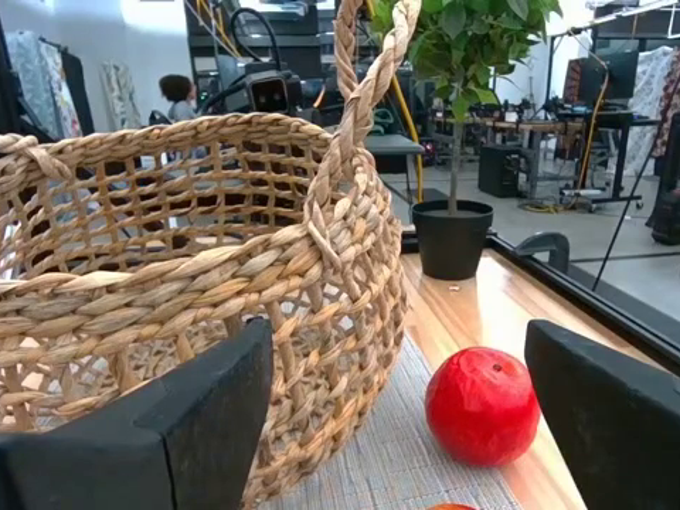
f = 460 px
I need to move sideways to line up with the red apple at column 480, row 405, and the move is 6.5 centimetres right.
Aligning the fingers with the red apple at column 480, row 405, as seen in the wrist camera, takes a vertical move of 13.6 centimetres down.
The gripper's remaining advance to be level with the red apple at column 480, row 405 is 14.6 centimetres.
